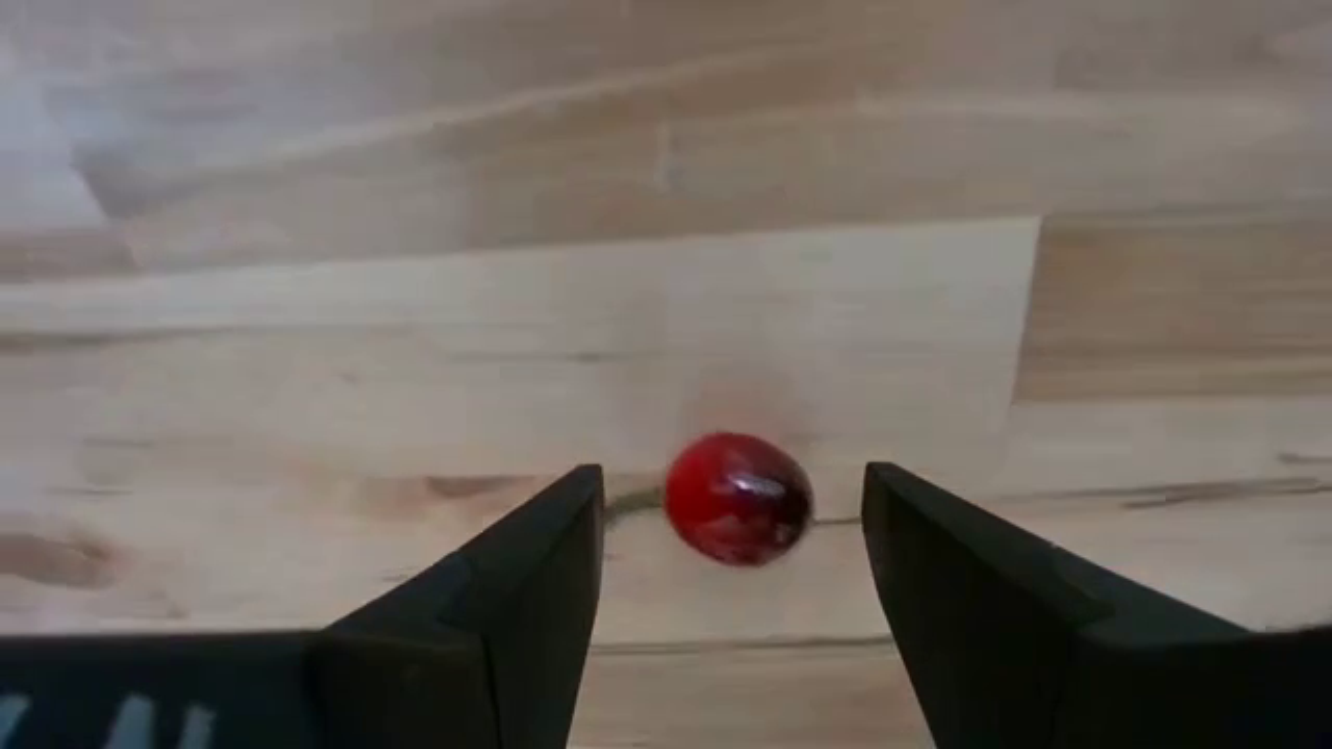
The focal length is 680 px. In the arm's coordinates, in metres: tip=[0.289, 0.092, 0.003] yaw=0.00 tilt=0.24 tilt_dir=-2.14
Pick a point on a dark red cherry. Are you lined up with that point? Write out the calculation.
Dark red cherry: at (739, 496)
Where the gripper would land: (744, 490)
Gap right in the picture ≈ 0.000 m
Gap up in the picture ≈ 0.002 m
Picture right, in the arm's axes = (cos(yaw), sin(yaw)) = (cos(0.00), sin(0.00)) = (1.000, 0.000)
Picture up, in the arm's axes = (-sin(yaw), cos(yaw)) = (0.000, 1.000)
Move = gap right * picture right + gap up * picture up = 0.000 * (1.000, 0.000) + 0.002 * (0.000, 1.000) = (0.000, 0.002) m
Goal = tip + move = (0.289, 0.092) + (0.000, 0.002) = (0.289, 0.094) m
Length of the move = sqrt(0.000^2 + 0.002^2) = 0.002 m
Lined up (within 0.02 m)? 0.002 < 0.02, so yes
